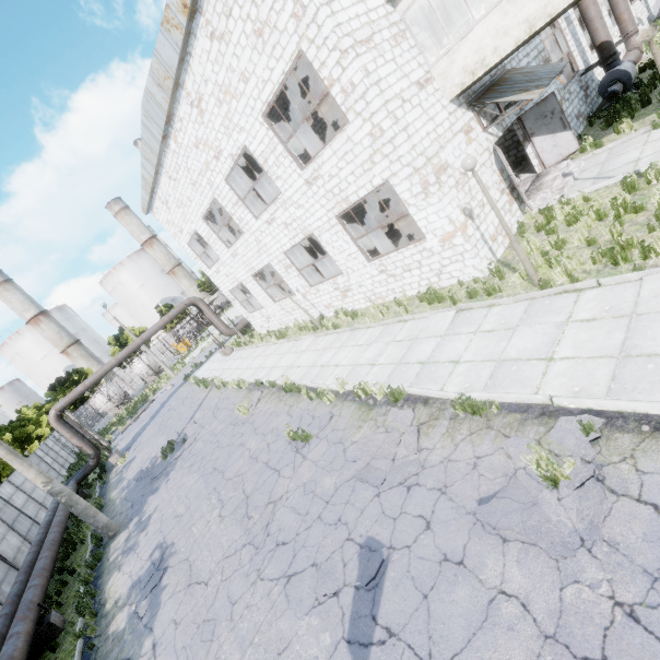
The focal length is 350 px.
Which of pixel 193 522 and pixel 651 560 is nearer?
pixel 651 560

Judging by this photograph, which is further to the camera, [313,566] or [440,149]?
[440,149]

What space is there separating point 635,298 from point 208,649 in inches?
384

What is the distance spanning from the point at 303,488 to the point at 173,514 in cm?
618

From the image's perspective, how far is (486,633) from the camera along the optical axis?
12.9ft

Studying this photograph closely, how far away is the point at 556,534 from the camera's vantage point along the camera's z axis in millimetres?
4209

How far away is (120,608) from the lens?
357 inches

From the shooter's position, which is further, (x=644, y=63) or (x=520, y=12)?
(x=644, y=63)

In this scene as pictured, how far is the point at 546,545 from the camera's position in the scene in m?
4.14

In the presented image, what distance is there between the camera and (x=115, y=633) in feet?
27.5

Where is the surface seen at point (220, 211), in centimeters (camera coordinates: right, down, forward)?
(-796, -855, 2505)

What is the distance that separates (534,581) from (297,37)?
11.8m

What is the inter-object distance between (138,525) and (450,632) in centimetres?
1247

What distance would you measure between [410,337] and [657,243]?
18.6 ft

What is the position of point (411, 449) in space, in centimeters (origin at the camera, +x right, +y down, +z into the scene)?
(157, 232, 682)

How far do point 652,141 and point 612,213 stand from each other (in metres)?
4.25

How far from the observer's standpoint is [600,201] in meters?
9.26

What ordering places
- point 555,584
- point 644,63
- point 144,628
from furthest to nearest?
1. point 644,63
2. point 144,628
3. point 555,584

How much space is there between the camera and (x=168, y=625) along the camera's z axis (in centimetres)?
736

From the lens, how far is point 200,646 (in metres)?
6.38

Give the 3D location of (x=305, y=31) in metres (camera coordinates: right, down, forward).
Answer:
(-0.62, -7.43, 8.64)

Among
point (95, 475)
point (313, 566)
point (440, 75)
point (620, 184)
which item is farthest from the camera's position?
point (95, 475)

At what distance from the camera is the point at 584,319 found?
662 centimetres
